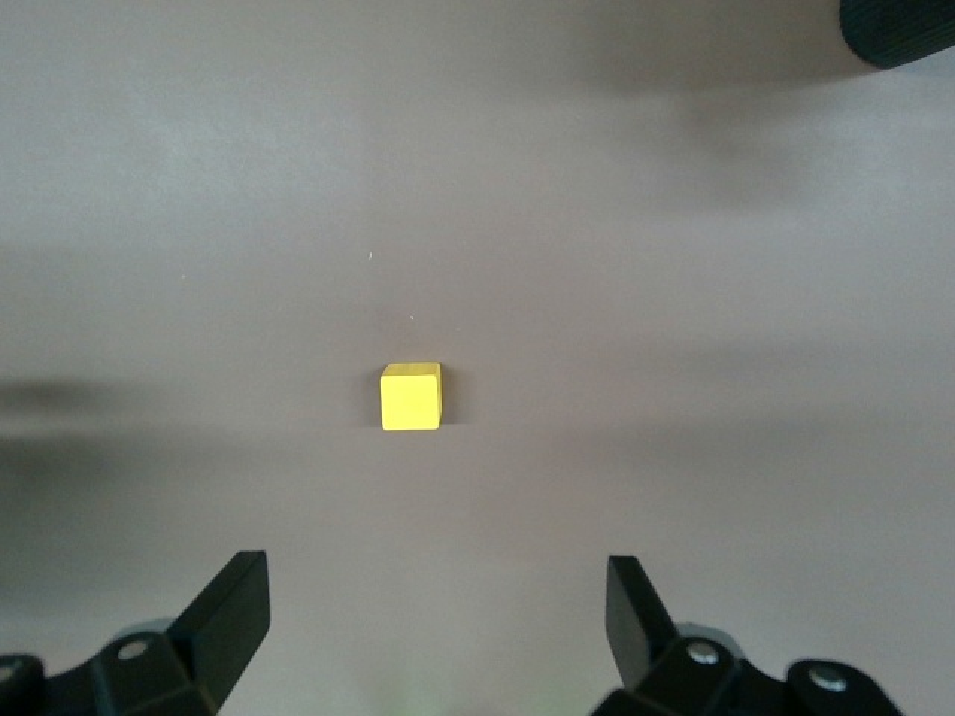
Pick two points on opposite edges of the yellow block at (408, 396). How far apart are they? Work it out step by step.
Physical span: about 5.2 cm
Edge pixels: (381, 396), (440, 396)
Apparent span = 440 - 381 = 59 px
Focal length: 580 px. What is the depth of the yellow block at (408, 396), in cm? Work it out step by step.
Distance from the camera = focal length * physical span / apparent span = 580 * 5.2 / 59 = 51.1 cm
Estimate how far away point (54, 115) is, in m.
0.497
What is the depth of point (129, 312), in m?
0.537
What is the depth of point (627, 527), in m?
0.585
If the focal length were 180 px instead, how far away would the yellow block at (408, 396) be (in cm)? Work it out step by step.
Distance from the camera = focal length * physical span / apparent span = 180 * 5.2 / 59 = 15.9 cm
